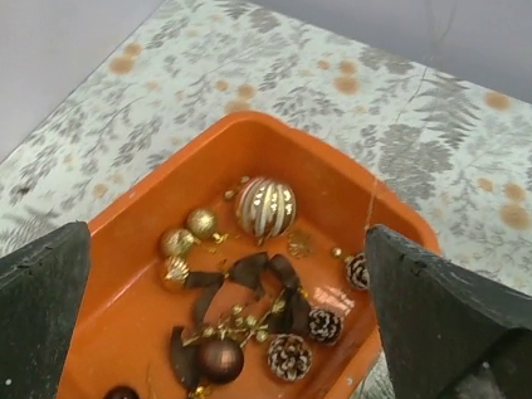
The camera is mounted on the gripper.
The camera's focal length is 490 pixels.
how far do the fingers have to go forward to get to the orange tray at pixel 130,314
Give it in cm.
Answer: 14.8 cm.
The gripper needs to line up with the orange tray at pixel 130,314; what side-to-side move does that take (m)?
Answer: Left: 0.109 m.
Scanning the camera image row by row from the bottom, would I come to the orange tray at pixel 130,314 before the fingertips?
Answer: Yes.
